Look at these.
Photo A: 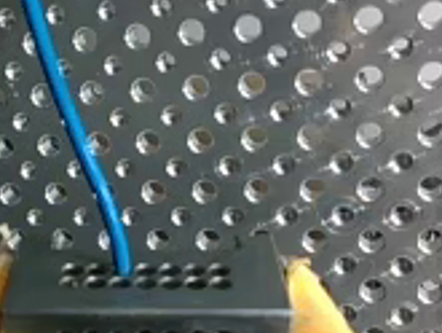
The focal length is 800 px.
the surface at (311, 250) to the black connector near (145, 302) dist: 20.0 centimetres.
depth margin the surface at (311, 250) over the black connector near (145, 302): 19.5 centimetres.
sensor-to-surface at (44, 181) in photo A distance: 31.5 centimetres.
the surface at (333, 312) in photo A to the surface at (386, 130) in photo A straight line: 17.3 centimetres.
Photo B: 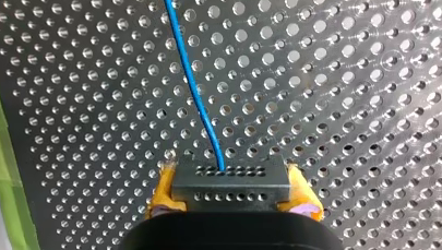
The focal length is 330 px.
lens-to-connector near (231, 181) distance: 11.3 centimetres.
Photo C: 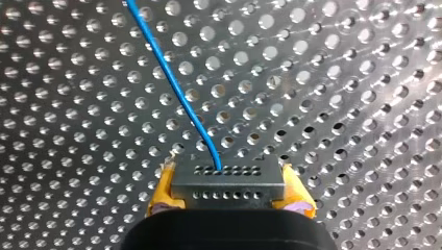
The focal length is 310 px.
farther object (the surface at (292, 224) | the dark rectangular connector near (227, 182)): The dark rectangular connector near (227, 182).
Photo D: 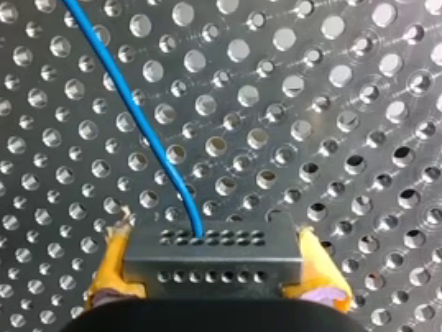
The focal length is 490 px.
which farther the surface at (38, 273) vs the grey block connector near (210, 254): The surface at (38, 273).
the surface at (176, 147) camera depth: 23.5 centimetres.
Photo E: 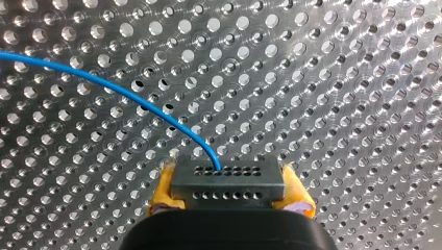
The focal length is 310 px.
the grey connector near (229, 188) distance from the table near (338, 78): 16.0 centimetres.
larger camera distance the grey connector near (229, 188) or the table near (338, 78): The table.
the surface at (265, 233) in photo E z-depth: 7.7 centimetres.
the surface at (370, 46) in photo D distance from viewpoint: 20.8 centimetres.
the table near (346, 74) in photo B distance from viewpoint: 25.4 centimetres.
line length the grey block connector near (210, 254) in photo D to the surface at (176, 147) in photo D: 12.6 centimetres.
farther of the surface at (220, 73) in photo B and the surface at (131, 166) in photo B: The surface at (131, 166) in photo B.
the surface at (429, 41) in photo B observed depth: 23.4 centimetres.
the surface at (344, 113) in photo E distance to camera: 24.9 centimetres.
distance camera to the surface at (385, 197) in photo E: 28.8 centimetres.
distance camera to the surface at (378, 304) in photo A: 31.0 centimetres.
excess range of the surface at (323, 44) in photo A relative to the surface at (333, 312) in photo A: 15.8 centimetres.
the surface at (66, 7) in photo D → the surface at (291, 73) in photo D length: 10.4 centimetres.
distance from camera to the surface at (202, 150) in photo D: 23.3 centimetres.
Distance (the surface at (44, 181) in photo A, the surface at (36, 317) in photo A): 21.0 centimetres.
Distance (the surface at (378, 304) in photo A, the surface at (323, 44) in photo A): 10.0 centimetres.
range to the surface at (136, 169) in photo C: 26.0 centimetres.
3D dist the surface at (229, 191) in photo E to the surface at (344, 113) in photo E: 16.9 centimetres.
